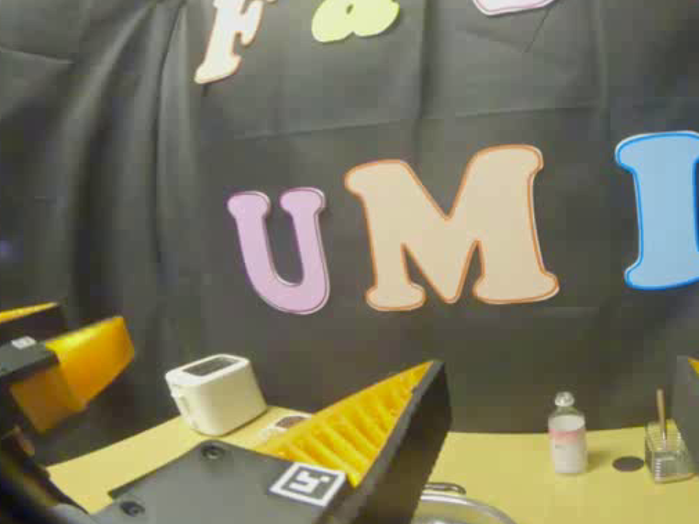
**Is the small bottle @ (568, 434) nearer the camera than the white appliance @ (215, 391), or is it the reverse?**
the small bottle

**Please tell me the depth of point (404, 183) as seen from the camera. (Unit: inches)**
32.0 inches

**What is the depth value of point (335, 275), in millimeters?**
941 millimeters

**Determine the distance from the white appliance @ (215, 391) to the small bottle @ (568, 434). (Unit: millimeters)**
758 millimeters

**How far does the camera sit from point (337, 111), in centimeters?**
86.1 centimeters

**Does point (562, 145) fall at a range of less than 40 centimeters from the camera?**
no

